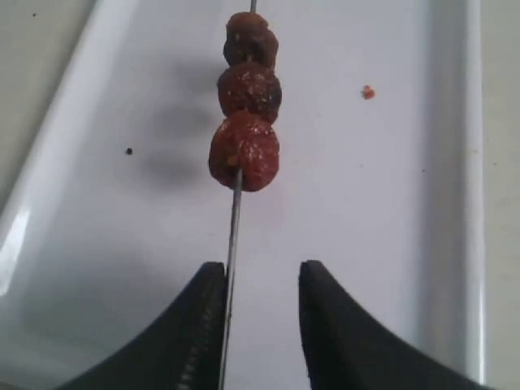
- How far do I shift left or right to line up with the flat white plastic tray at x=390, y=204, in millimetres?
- My estimate is 53 millimetres to the right.
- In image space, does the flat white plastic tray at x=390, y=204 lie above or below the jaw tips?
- In the camera image, the flat white plastic tray at x=390, y=204 is above the jaw tips.
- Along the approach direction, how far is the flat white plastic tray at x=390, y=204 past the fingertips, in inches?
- 1.9 inches along the approach axis.
